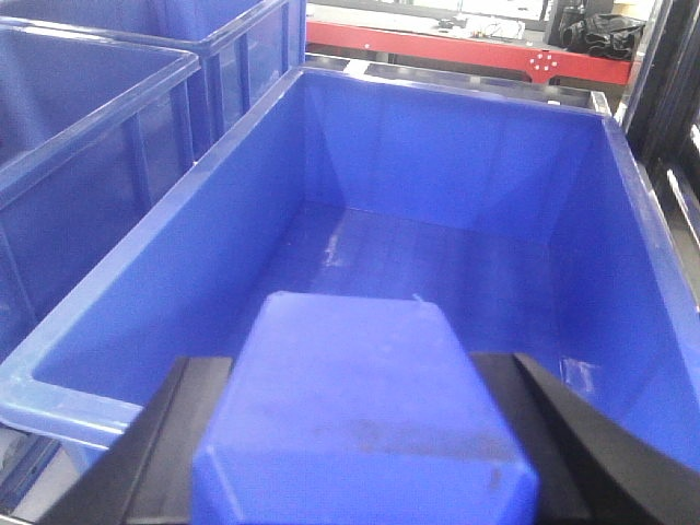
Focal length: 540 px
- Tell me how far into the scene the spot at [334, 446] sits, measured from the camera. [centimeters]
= 6.5
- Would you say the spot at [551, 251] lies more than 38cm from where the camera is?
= Yes.
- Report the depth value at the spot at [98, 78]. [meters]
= 0.680
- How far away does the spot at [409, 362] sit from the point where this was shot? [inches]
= 3.4
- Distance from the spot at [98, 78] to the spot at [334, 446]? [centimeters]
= 72.6
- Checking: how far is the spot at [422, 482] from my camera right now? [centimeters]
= 6.1
